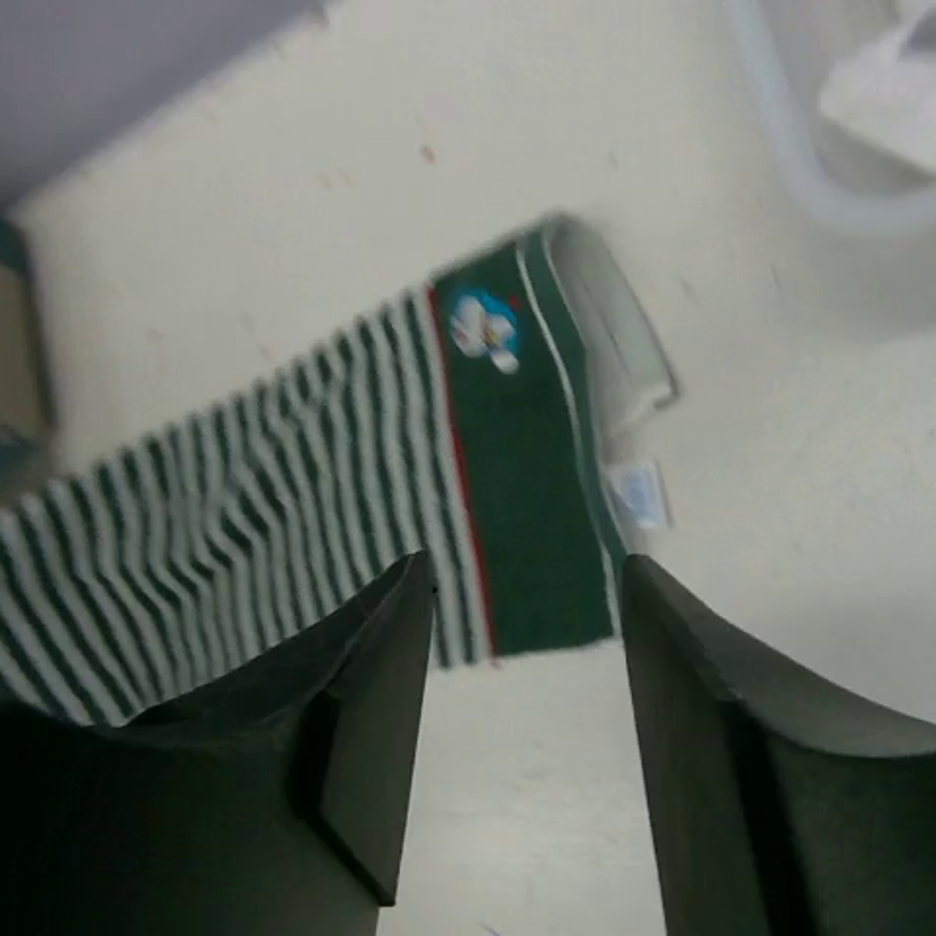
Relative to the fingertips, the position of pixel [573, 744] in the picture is lower.
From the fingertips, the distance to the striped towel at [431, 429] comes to 291 mm.
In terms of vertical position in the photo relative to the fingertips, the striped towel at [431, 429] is further up.
